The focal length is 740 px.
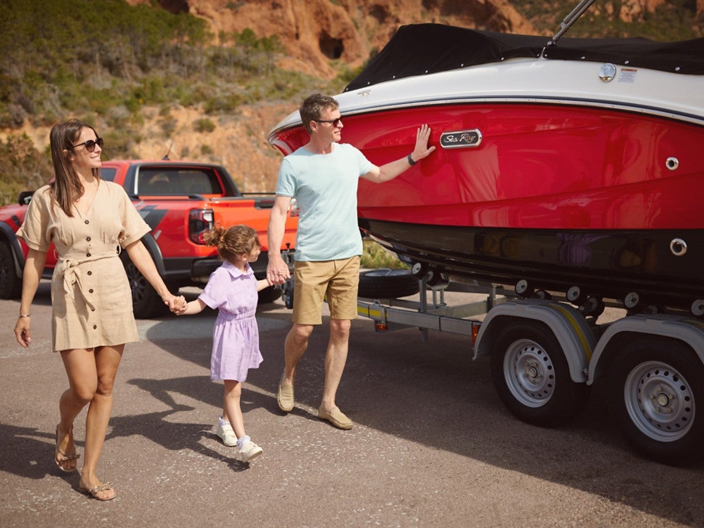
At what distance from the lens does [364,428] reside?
4.67 m

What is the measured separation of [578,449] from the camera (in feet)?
13.9

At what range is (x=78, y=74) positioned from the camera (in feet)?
140

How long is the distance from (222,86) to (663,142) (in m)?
43.4

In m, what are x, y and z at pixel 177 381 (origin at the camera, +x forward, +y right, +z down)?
(5.89, -1.38, 0.92)

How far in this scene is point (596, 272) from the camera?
15.1 ft

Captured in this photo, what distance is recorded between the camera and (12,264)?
32.4 ft

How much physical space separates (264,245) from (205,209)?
2.49 feet

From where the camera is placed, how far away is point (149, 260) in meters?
3.82

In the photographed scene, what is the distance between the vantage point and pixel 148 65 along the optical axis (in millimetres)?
46254

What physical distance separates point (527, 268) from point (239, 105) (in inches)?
1514

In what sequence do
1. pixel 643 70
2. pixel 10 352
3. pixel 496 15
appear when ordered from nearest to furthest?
pixel 643 70 → pixel 10 352 → pixel 496 15

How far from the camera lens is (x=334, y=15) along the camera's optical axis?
59.3 metres

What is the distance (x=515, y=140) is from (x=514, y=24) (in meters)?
57.7

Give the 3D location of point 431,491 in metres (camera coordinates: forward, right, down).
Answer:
(3.68, 0.40, 1.13)

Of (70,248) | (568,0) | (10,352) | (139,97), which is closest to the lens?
(70,248)

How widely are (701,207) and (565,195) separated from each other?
0.86 m

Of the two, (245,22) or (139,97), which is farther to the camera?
(245,22)

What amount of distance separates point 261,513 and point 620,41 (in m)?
4.04

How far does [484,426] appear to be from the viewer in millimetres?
4662

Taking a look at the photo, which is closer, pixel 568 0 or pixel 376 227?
pixel 376 227

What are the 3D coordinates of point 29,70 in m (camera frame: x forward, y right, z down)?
(39.83, -17.16, -10.31)

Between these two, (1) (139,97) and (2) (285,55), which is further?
(2) (285,55)
